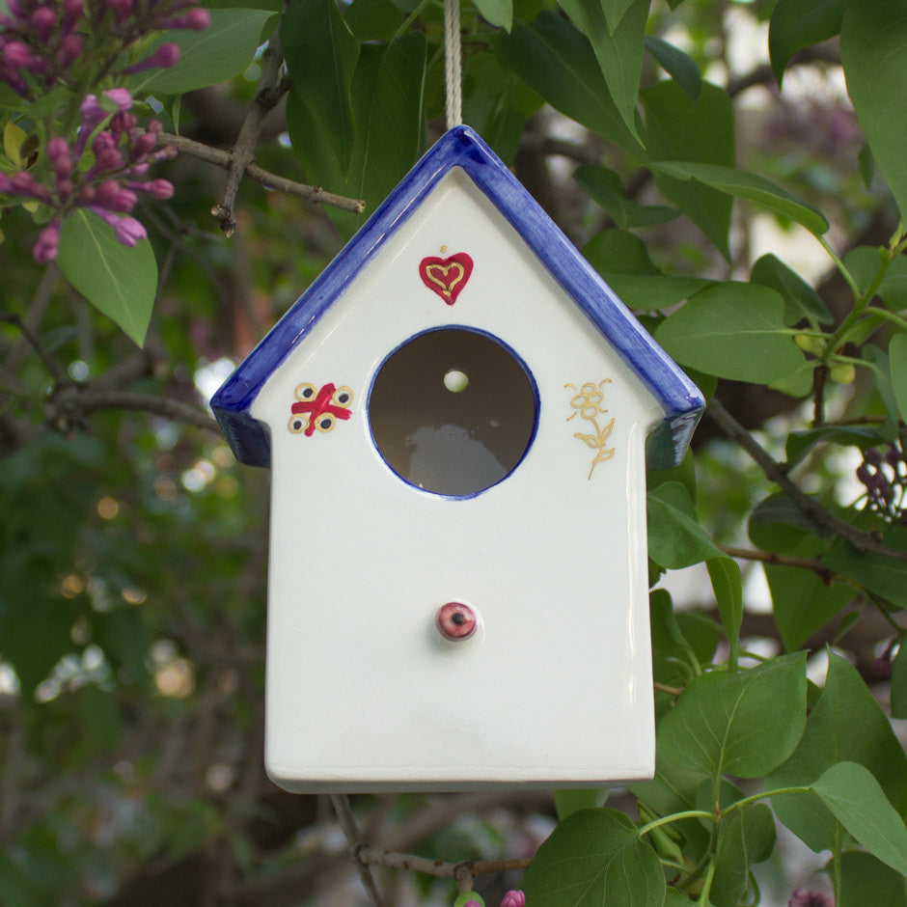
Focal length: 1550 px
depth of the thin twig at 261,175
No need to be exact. 459 mm or so.
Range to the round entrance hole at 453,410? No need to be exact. Somewhere near 524 mm.
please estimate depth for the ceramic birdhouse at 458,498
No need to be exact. Somewhere near 436 mm.
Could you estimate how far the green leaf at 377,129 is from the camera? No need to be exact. Close to 493 mm.
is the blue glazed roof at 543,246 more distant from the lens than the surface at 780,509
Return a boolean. False
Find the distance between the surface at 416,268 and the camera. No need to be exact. That's 447 mm.
